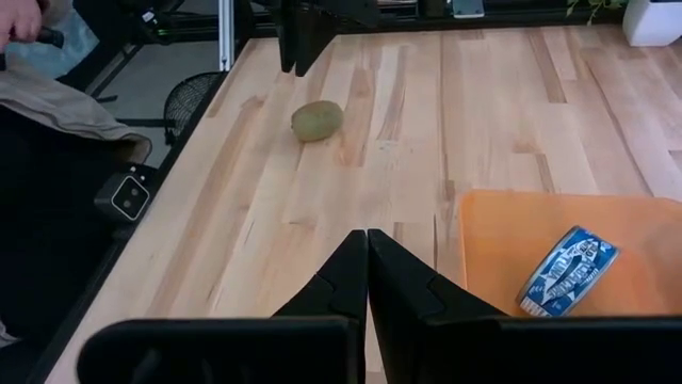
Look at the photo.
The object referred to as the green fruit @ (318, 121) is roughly 0.078 meters long.
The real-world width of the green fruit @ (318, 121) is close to 0.052 meters.
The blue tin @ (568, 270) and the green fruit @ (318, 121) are 0.331 meters apart.
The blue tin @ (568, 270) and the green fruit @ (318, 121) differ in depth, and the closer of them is the blue tin.
